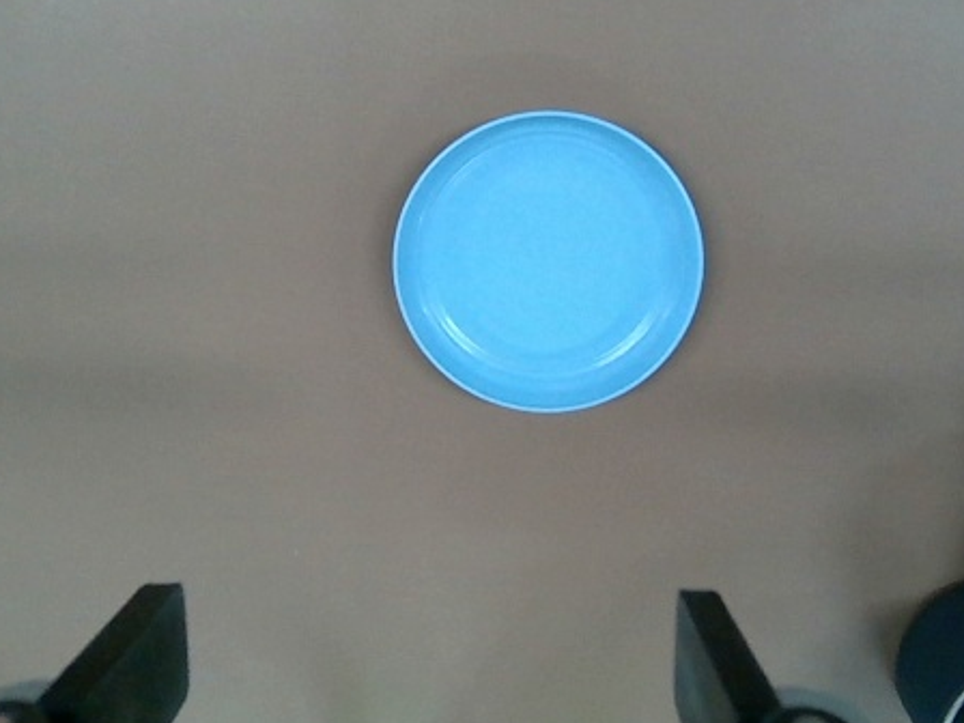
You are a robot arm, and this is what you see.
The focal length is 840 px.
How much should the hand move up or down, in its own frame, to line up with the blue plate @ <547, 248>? 53 mm up.
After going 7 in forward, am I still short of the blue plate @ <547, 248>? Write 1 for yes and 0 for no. 1
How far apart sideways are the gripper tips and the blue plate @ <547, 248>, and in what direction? 50 mm right.
